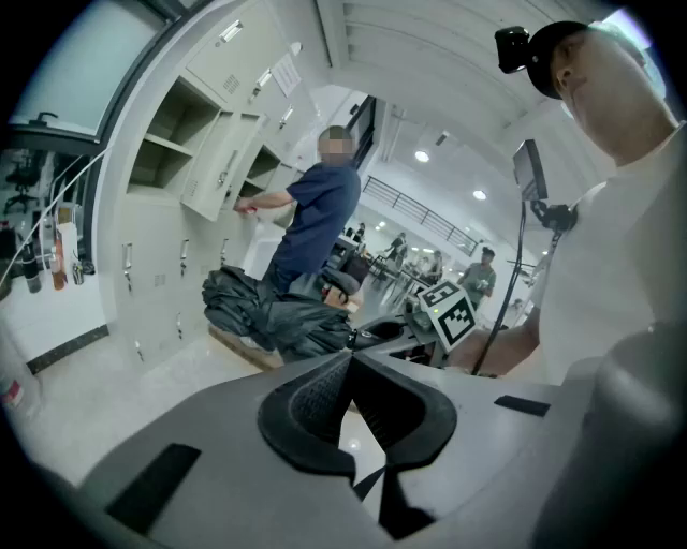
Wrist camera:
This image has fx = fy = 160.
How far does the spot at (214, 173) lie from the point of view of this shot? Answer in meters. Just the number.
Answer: 0.429
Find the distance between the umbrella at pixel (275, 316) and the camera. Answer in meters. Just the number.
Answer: 0.195
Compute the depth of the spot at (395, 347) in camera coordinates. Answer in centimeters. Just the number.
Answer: 20.6
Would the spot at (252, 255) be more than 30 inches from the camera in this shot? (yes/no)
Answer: yes
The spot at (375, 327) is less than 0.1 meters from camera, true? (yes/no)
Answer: no
